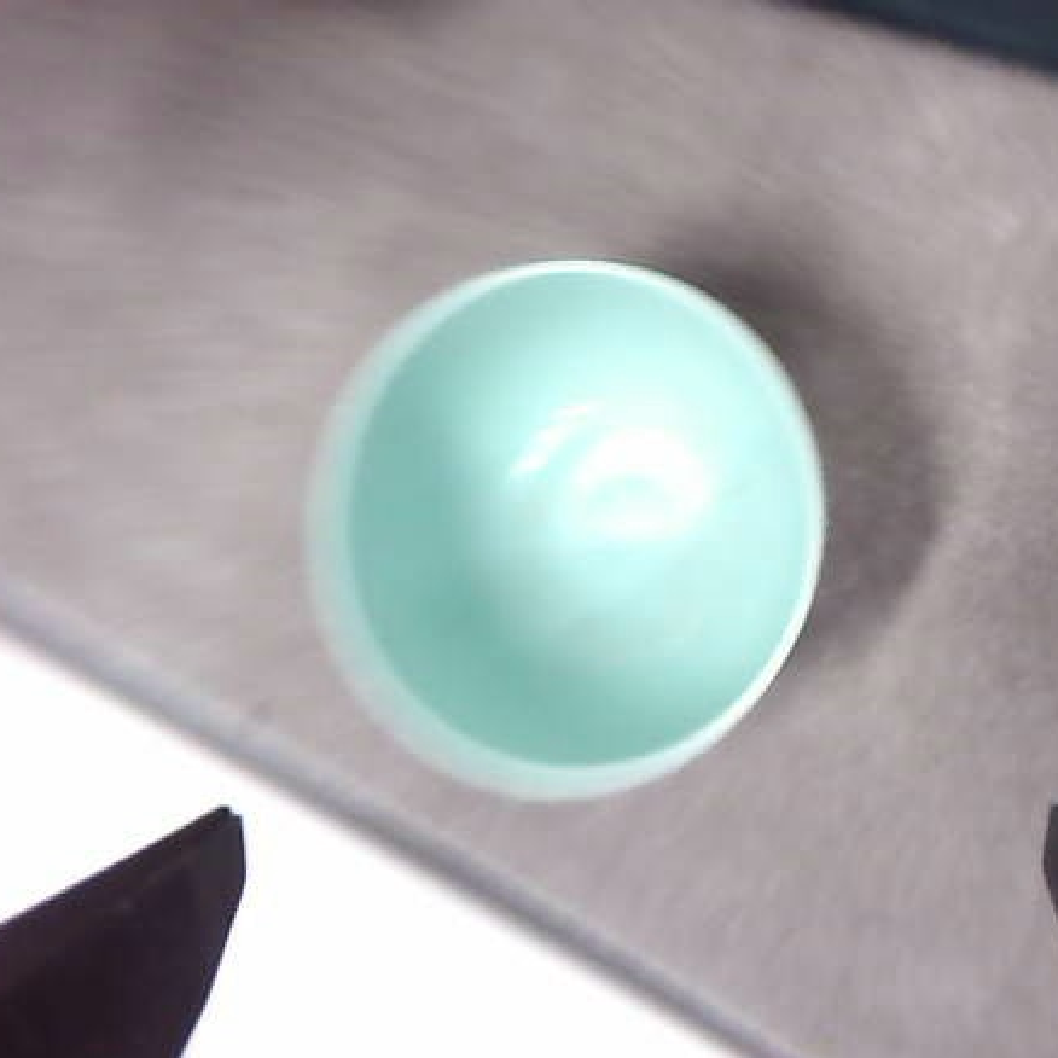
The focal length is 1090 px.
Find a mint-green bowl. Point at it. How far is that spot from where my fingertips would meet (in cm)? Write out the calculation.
Where the fingertips would meet: at (653, 838), depth ≈ 12.3 cm
Mint-green bowl: at (568, 496), depth ≈ 30.3 cm
Ahead = object depth - fingertip depth = 30.3 - 12.3 = 18.0 cm
Right of the fingertips ≈ -2.2 cm
Down from the fingertips ≈ -5.2 cm
Distance = √(ahead² + right² + down²) = √(18.0² + (-2.2)² + (-5.2)²) = 18.9 cm
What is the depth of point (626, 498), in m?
0.30
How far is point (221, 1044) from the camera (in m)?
0.33
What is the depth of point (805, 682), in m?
0.28
